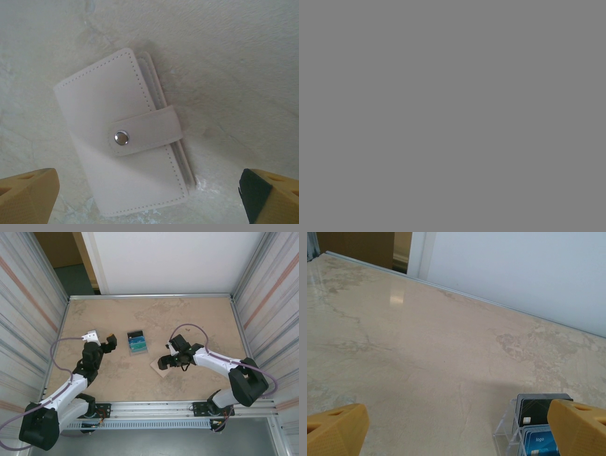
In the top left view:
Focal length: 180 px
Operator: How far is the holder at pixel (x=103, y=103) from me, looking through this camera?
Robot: roughly 124 mm
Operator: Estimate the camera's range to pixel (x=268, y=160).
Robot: roughly 113 mm
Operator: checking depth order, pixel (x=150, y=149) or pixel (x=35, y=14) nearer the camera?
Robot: pixel (x=150, y=149)
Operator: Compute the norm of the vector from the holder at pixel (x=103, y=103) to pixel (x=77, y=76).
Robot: roughly 27 mm
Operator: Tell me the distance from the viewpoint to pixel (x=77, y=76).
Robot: roughly 128 mm
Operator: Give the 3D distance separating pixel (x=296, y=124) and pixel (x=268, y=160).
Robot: roughly 27 mm
